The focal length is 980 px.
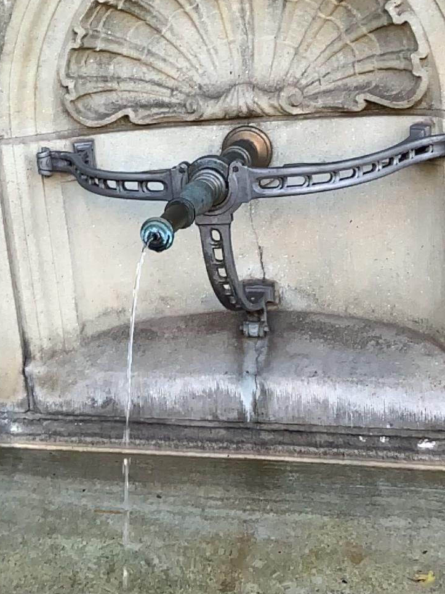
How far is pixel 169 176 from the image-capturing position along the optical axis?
1664 millimetres

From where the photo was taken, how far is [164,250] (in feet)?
6.31

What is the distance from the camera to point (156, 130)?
72.2 inches

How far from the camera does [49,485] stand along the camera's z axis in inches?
78.9

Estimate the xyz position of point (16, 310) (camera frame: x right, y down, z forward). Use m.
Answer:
(-0.40, 0.03, 1.91)

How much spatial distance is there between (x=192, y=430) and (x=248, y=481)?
151 mm

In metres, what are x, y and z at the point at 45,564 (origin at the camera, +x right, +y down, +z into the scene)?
(-0.35, 0.53, 1.94)

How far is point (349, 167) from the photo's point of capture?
1.57 m

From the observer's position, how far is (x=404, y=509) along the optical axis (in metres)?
1.82

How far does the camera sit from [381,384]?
1776 millimetres

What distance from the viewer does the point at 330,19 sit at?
1687mm

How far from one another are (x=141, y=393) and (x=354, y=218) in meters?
0.52

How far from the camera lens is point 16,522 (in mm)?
2021

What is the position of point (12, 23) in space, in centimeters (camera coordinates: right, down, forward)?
(-38, -49, 173)

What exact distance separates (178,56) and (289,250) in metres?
0.42
